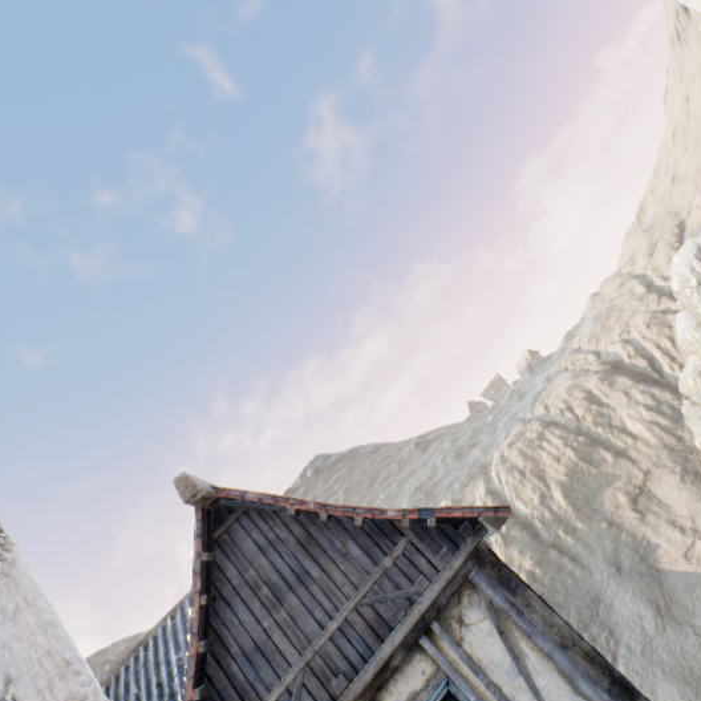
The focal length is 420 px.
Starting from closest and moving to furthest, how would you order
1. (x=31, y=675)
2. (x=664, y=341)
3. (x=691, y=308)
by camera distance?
1. (x=31, y=675)
2. (x=691, y=308)
3. (x=664, y=341)

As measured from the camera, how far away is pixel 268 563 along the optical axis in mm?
5458

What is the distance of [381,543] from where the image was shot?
5367 millimetres

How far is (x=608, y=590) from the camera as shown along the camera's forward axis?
24674mm

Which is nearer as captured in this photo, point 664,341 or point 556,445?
point 664,341

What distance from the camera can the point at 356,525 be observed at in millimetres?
5504

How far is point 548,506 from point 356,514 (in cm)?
3434

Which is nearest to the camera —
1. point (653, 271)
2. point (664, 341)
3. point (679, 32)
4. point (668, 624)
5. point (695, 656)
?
point (695, 656)

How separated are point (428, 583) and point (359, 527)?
1.04 meters

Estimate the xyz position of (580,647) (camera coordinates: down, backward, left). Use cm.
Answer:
(334, -473, -262)

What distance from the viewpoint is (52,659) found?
5.21 meters

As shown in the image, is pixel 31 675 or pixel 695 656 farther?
pixel 695 656

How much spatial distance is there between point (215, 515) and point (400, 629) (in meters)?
2.70

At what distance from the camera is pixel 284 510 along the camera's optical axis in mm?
5680

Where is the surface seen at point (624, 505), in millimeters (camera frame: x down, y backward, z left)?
(10423, -27883, -18664)

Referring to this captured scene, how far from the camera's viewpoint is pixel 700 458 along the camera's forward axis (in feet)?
82.5

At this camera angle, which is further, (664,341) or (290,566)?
(664,341)

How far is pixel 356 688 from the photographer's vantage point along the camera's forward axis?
4722 millimetres

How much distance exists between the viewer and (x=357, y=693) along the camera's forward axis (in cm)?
470

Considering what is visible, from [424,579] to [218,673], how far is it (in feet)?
8.34

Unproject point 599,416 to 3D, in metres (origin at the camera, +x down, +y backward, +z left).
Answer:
(5.62, -35.47, -21.62)

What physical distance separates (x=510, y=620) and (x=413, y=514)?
1.62 m

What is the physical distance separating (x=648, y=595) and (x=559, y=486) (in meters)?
11.8
